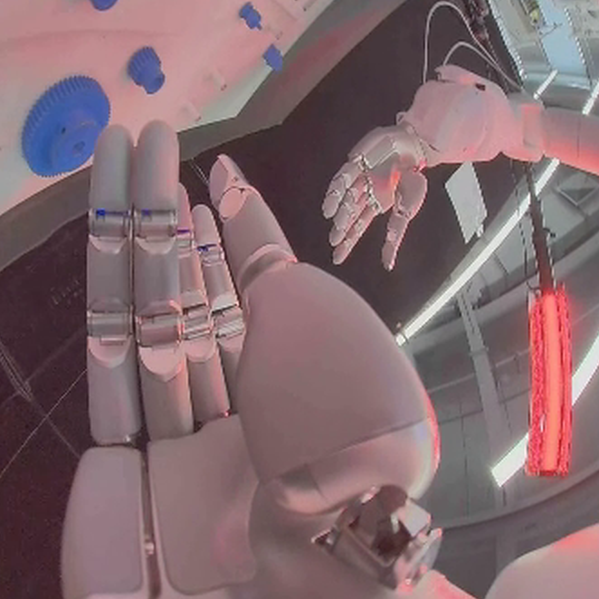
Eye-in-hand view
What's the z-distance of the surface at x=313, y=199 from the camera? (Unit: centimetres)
Maybe 100.0 cm.
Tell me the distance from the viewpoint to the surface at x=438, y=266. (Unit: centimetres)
117.3 cm or so.
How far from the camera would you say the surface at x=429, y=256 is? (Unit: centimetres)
It's 114.7 cm away.
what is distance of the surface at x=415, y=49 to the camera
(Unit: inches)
Around 21.9 in.
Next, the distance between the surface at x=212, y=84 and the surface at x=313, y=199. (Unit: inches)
roughly 33.2 in
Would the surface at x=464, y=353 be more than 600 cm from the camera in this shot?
No.
